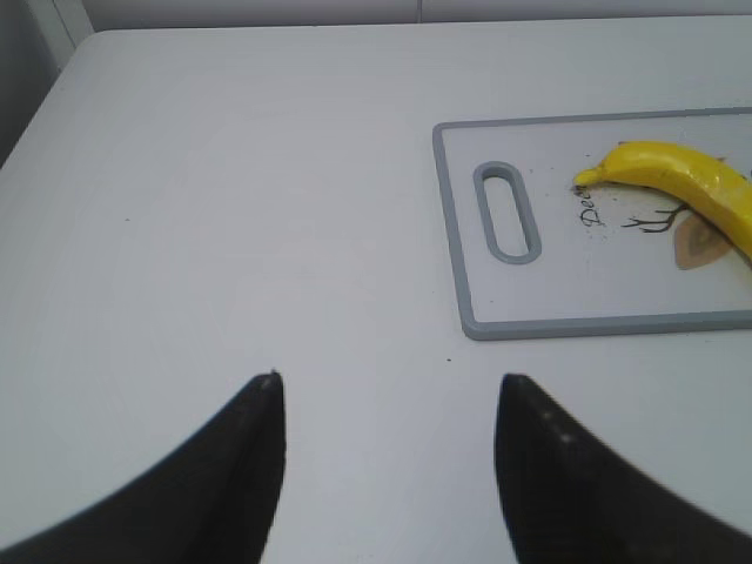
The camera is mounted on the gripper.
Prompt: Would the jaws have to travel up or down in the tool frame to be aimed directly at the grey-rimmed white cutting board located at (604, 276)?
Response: Move the gripper down.

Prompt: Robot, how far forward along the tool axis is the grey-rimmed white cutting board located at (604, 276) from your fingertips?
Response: 283 mm.

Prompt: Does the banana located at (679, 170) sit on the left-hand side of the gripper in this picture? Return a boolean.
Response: False

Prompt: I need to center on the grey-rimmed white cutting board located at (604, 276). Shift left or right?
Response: Confirmed: right.

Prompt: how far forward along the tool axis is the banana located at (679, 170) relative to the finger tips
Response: Around 334 mm to go.

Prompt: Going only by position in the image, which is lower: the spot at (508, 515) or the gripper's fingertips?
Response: In the image, the spot at (508, 515) appears lower than the gripper's fingertips.

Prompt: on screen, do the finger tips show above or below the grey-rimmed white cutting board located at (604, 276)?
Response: In the camera image, the finger tips are below the grey-rimmed white cutting board located at (604, 276).

